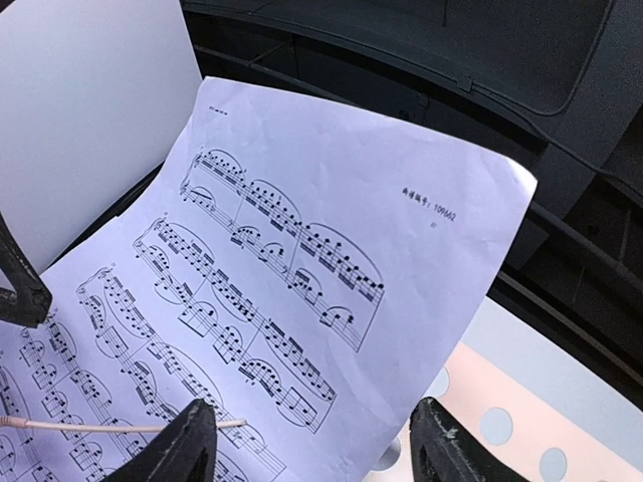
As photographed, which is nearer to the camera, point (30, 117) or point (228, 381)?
point (228, 381)

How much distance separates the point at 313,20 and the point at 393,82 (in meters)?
0.80

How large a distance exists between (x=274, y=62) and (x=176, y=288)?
3252mm

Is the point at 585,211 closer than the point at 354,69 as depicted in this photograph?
Yes

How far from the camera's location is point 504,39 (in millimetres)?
1415

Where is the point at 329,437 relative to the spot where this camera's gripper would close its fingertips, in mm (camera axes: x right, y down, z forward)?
(7, 31, 37)

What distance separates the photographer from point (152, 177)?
0.69 meters

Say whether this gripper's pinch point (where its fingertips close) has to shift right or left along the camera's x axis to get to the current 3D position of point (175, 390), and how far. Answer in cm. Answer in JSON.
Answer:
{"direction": "left", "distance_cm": 6.4}

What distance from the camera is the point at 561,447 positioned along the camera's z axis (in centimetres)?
12.3

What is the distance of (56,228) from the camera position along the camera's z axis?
56.8 cm

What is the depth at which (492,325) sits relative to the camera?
0.49 metres

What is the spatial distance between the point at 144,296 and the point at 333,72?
2971mm

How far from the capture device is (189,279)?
179mm

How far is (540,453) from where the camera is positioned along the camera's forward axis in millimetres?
123

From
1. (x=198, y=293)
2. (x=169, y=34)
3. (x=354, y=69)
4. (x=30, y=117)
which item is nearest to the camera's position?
(x=198, y=293)

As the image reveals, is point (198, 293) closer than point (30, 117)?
Yes

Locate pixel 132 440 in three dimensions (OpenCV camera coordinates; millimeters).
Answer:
(-82, 90, 124)

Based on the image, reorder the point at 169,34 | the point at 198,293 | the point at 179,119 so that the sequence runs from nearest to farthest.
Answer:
the point at 198,293, the point at 169,34, the point at 179,119

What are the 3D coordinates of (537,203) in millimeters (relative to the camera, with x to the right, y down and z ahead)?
(1389, -241, 1810)

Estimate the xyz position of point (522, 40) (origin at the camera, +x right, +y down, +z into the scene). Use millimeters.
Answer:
(1089, -1043, 1338)

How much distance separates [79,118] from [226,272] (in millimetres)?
541

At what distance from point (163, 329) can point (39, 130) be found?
0.53 m

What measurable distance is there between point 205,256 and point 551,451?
21.4 cm

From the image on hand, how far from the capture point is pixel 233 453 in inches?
4.98

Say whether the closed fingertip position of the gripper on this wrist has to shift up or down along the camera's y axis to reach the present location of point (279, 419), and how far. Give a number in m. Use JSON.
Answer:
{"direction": "down", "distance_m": 0.026}

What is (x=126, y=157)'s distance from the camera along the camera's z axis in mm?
624

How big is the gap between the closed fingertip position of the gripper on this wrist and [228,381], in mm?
67
